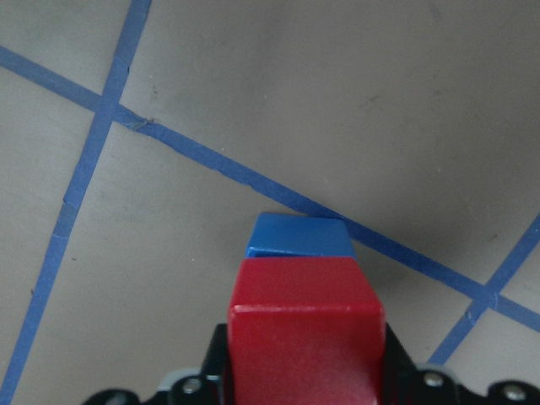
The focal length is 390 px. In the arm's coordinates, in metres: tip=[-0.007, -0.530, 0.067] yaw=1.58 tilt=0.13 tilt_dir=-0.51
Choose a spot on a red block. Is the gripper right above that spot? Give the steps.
Red block: pixel (306, 315)
Spot straight below the gripper: (300, 343)
Gap right in the picture ~ 0.002 m
Gap up in the picture ~ 0.027 m
Picture right, in the arm's axes = (cos(yaw), sin(yaw)) = (cos(1.58), sin(1.58)) = (-0.009, 1.000)
Picture up, in the arm's axes = (-sin(yaw), cos(yaw)) = (-1.000, -0.009)
Move = gap right * picture right + gap up * picture up = 0.002 * (-0.009, 1.000) + 0.027 * (-1.000, -0.009) = (-0.027, 0.002) m
Target = tip + move = (-0.007, -0.530) + (-0.027, 0.002) = (-0.034, -0.528) m
Length of the move = sqrt((-0.027)**2 + 0.002**2) = 0.027 m
Lined up (within 0.02 m)? 0.027 >= 0.02, so no
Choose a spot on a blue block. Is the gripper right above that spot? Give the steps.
Blue block: pixel (280, 235)
Spot straight below the gripper: (300, 343)
Gap right in the picture ~ -0.009 m
Gap up in the picture ~ 0.034 m
Picture right, in the arm's axes = (cos(yaw), sin(yaw)) = (cos(1.58), sin(1.58)) = (-0.009, 1.000)
Picture up, in the arm's axes = (-sin(yaw), cos(yaw)) = (-1.000, -0.009)
Move = gap right * picture right + gap up * picture up = -0.009 * (-0.009, 1.000) + 0.034 * (-1.000, -0.009) = (-0.034, -0.009) m
Target = tip + move = (-0.007, -0.530) + (-0.034, -0.009) = (-0.041, -0.539) m
Length of the move = sqrt((-0.034)**2 + (-0.009)**2) = 0.035 m
Lined up (within 0.02 m)? 0.035 >= 0.02, so no
